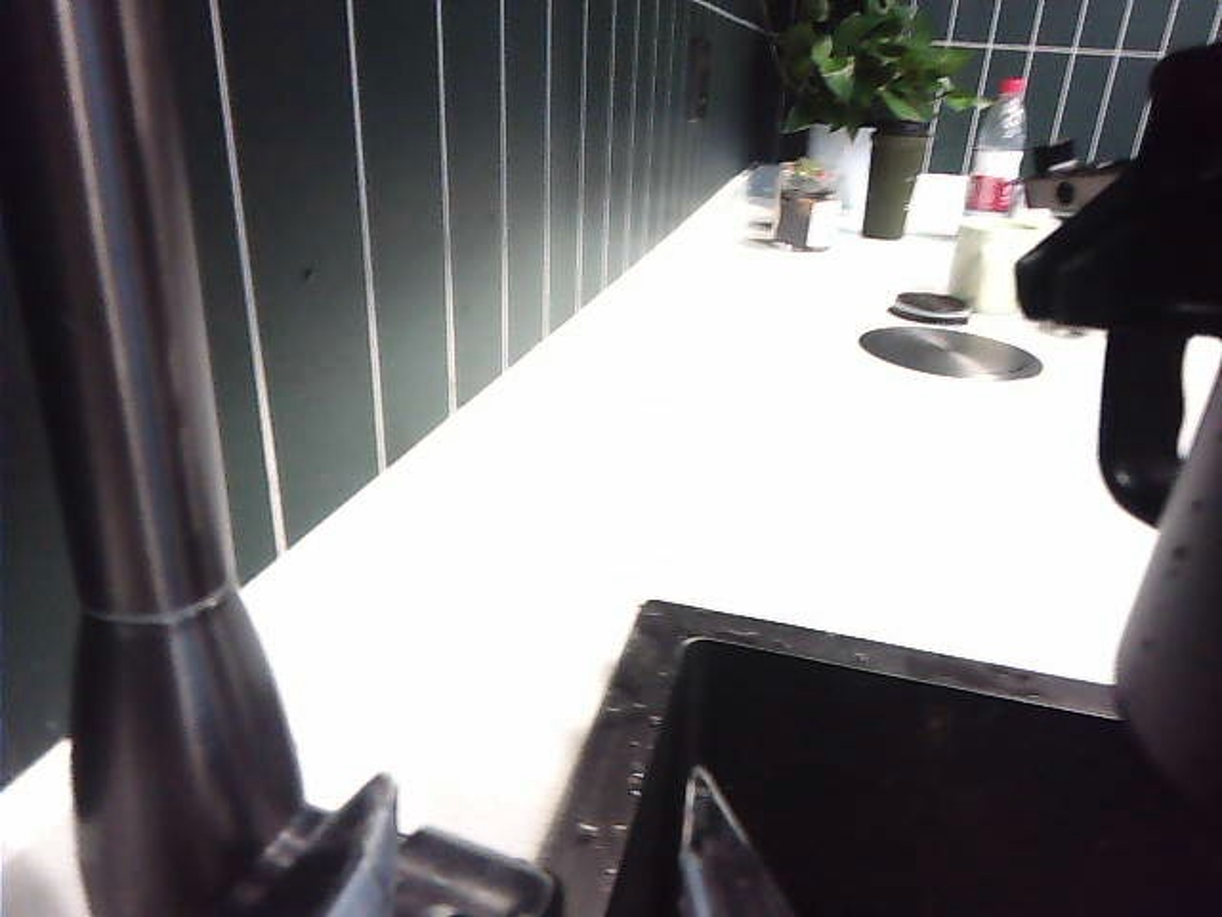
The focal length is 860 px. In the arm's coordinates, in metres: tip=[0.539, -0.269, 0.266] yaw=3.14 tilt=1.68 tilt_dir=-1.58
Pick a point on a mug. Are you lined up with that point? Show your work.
Mug: pixel (1169, 633)
Where the gripper would land if lowered vertically: below the image
Error right in the image ≈ 0.086 m
Error up in the image ≈ 0.032 m
Image right, in the arm's axes = (cos(yaw), sin(yaw)) = (cos(3.14), sin(3.14)) = (-1.000, 0.002)
Image up, in the arm's axes = (-sin(yaw), cos(yaw)) = (-0.002, -1.000)
Move = error right × image right + error up × image up = 0.086 × (-1.000, 0.002) + 0.032 × (-0.002, -1.000) = (-0.086, -0.032) m
New position = tip + move = (0.539, -0.269) + (-0.086, -0.032) = (0.453, -0.301) m
Length of the move = √((-0.086)² + (-0.032)²) = 0.092 m
Lined up (within 0.02 m)? 0.092 ≥ 0.02, so no
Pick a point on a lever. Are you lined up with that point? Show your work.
Lever: pixel (478, 883)
Where the gripper would land if lowered vertically: below the image
Error right in the image ≈ -0.022 m
Error up in the image ≈ 0.048 m
Image right, in the arm's axes = (cos(yaw), sin(yaw)) = (cos(3.14), sin(3.14)) = (-1.000, 0.002)
Image up, in the arm's axes = (-sin(yaw), cos(yaw)) = (-0.002, -1.000)
Move = error right × image right + error up × image up = -0.022 × (-1.000, 0.002) + 0.048 × (-0.002, -1.000) = (0.022, -0.048) m
New position = tip + move = (0.539, -0.269) + (0.022, -0.048) = (0.561, -0.317) m
Length of the move = √(0.022² + (-0.048)²) = 0.053 m
Lined up (within 0.02 m)? 0.053 ≥ 0.02, so no
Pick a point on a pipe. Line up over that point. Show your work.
Pipe: pixel (134, 478)
Where the gripper would land if lowered vertically: below the image
Error right in the image ≈ -0.066 m
Error up in the image ≈ 0.049 m
Image right, in the arm's axes = (cos(yaw), sin(yaw)) = (cos(3.14), sin(3.14)) = (-1.000, 0.002)
Image up, in the arm's axes = (-sin(yaw), cos(yaw)) = (-0.002, -1.000)
Move = error right × image right + error up × image up = -0.066 × (-1.000, 0.002) + 0.049 × (-0.002, -1.000) = (0.066, -0.049) m
New position = tip + move = (0.539, -0.269) + (0.066, -0.049) = (0.605, -0.318) m
Length of the move = √(0.066² + (-0.049)²) = 0.082 m
Lined up to begin with (within 0.02 m)? 0.082 ≥ 0.02, so no
